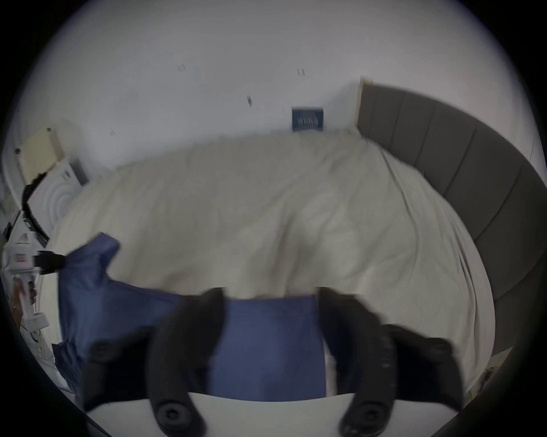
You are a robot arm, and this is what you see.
- depth of the spot at pixel [369, 140]
Tell me briefly.
- Somewhere near 569 millimetres.
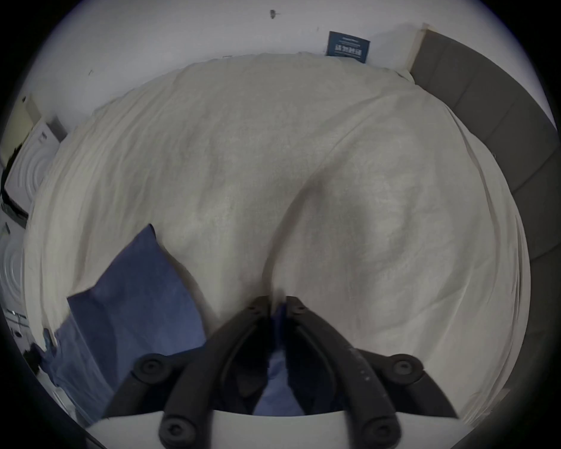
- depth of the spot at pixel [209, 327]
Tell me briefly.
- Somewhere near 98 millimetres.
